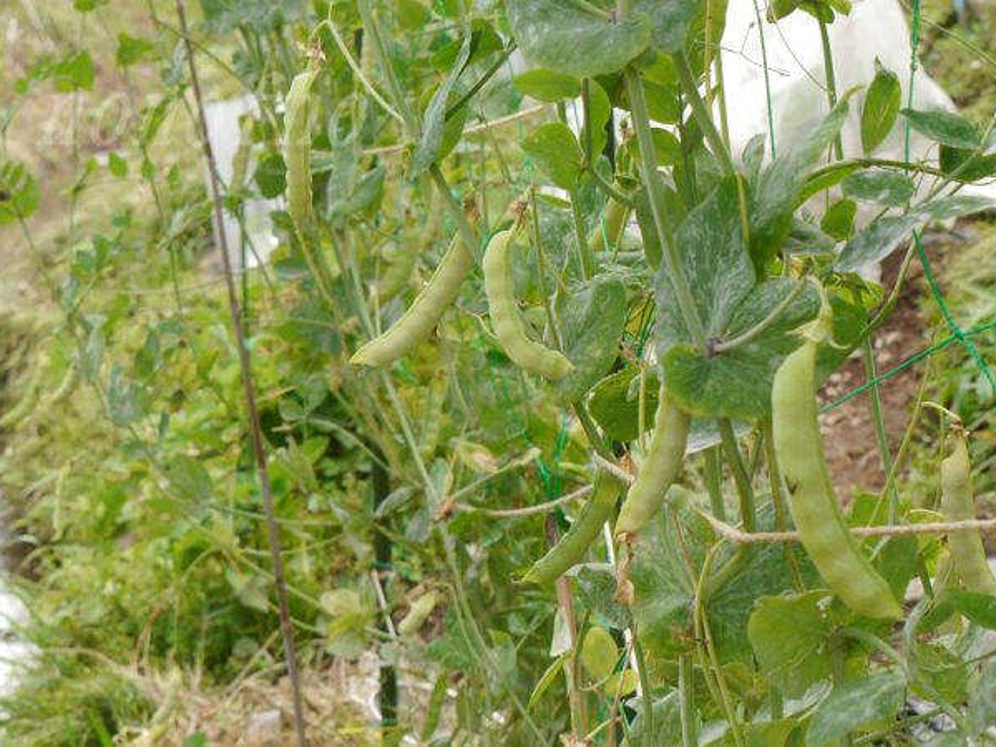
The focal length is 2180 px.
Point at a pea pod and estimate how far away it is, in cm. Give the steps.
Position in the image: (819, 487)
Endpoints: (786, 361), (859, 613)
Size in the image = sqrt((859 - 786)^2 + (613 - 361)^2) = 262 px
Physical size: about 7.7 cm
Depth = focal length * physical size / size in the image = 2180 * 7.7 / 262 = 64.1 cm
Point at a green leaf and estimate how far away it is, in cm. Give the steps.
Position in the image: (787, 186)
Endpoints: (749, 253), (842, 102)
Size in the image = sqrt((842 - 749)^2 + (253 - 102)^2) = 177 px
Physical size: about 5.6 cm
Depth = focal length * physical size / size in the image = 2180 * 5.6 / 177 = 69.0 cm
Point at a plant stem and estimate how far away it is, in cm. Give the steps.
Position in the image: (661, 213)
Endpoints: (628, 73), (701, 349)
Size in the image = sqrt((701 - 628)^2 + (349 - 73)^2) = 285 px
Physical size: about 8.5 cm
Depth = focal length * physical size / size in the image = 2180 * 8.5 / 285 = 65.0 cm
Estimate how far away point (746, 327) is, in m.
0.679
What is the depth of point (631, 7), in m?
0.649
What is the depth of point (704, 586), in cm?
74.8
